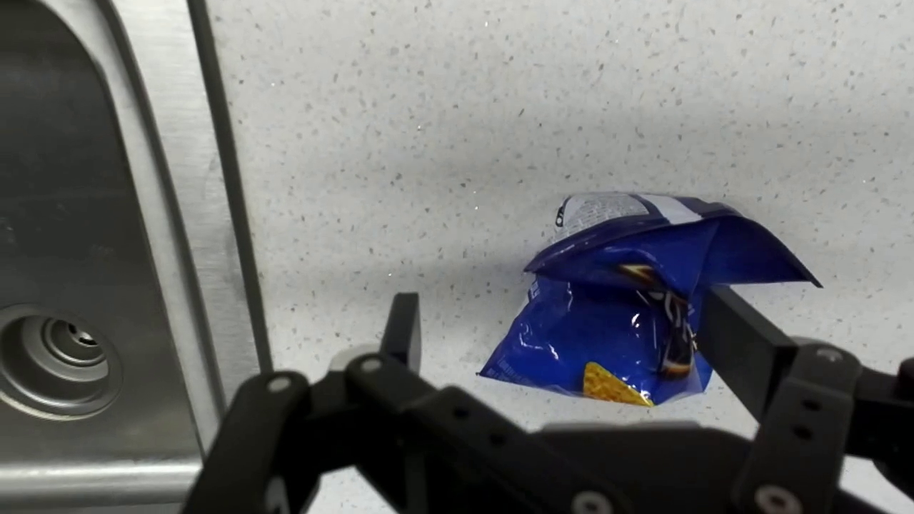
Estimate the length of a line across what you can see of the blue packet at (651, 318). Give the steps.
Physical size ~ 9.3 cm
Endpoints: (640, 404), (668, 196)
Size in pixels = sqrt((668 - 640)**2 + (404 - 196)**2) = 210 px
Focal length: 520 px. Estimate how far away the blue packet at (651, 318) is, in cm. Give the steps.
Distance = focal length * physical size / size in pixels = 520 * 9.3 / 210 = 23.0 cm
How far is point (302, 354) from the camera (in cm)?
28.9
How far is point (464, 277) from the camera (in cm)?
27.5
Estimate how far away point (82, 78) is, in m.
0.34
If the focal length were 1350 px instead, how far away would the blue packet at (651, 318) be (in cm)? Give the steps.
Distance = focal length * physical size / size in pixels = 1350 * 9.3 / 210 = 59.8 cm
